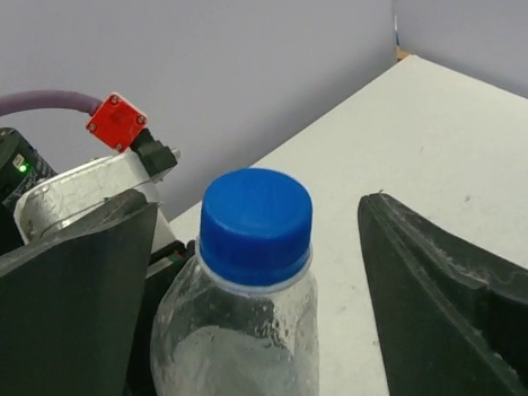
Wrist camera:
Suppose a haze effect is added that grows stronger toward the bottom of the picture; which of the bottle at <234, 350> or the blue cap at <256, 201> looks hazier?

the bottle

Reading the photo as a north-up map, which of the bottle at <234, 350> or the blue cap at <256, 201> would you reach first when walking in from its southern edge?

the bottle

